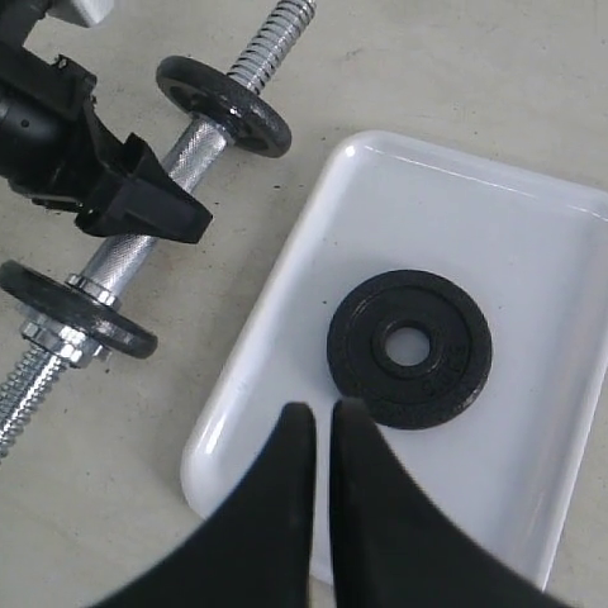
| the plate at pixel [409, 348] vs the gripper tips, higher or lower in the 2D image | Higher. |
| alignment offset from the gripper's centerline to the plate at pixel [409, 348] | 5.3 cm right and 9.5 cm down. |
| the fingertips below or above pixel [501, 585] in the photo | Above. |
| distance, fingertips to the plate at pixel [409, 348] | 25.1 cm. |
